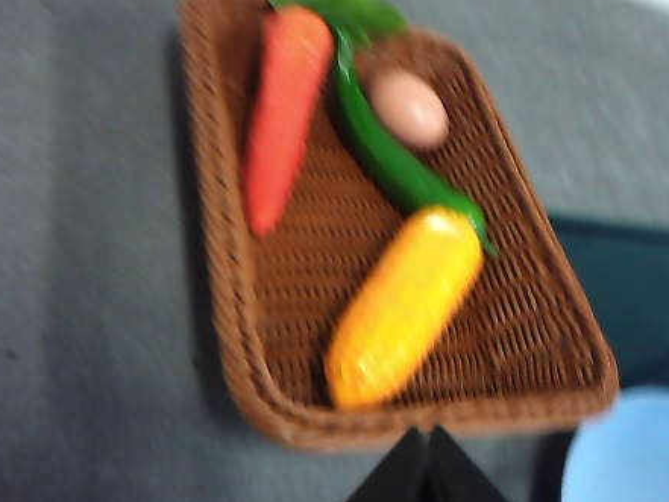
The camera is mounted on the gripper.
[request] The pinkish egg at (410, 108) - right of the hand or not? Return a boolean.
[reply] false
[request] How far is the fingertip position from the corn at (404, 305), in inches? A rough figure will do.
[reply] 8 in
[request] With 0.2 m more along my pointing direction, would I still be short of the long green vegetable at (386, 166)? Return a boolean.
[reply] true
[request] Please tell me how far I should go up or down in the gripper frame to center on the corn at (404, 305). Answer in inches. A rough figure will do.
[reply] down: 2 in
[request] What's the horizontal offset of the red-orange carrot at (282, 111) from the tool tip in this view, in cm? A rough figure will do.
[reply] left: 8 cm
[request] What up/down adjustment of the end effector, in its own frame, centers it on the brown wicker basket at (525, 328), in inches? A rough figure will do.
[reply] down: 4 in
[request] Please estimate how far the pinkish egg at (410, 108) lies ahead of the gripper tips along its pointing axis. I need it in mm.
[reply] 353 mm
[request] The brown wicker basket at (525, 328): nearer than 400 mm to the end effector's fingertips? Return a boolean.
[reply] true
